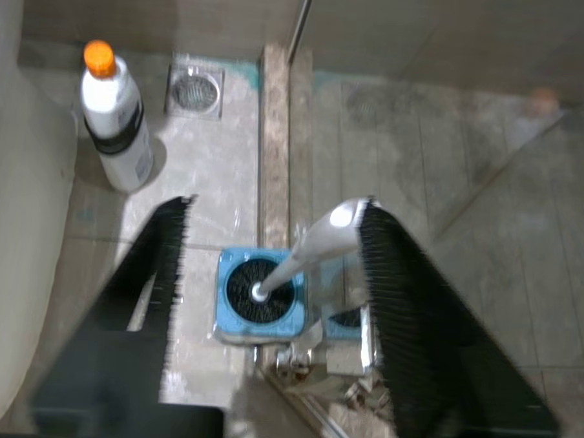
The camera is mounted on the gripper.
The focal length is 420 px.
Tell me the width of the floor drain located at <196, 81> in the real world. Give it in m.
0.098 meters
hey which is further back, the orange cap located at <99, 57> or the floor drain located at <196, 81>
The floor drain
